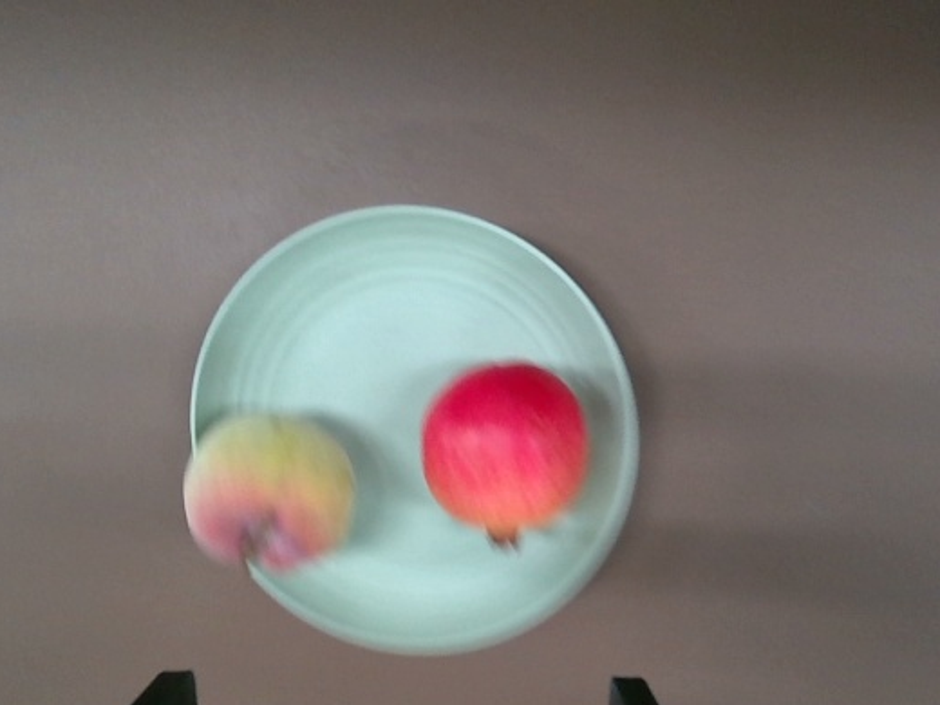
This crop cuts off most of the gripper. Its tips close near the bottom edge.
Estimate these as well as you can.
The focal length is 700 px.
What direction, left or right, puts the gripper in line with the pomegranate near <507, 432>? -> right
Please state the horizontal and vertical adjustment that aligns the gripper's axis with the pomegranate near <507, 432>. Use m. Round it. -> right: 0.03m, up: 0.05m
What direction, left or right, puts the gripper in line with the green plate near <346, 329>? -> left
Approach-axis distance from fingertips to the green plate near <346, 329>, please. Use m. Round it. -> 0.22m
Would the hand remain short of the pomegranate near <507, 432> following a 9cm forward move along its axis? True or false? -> true
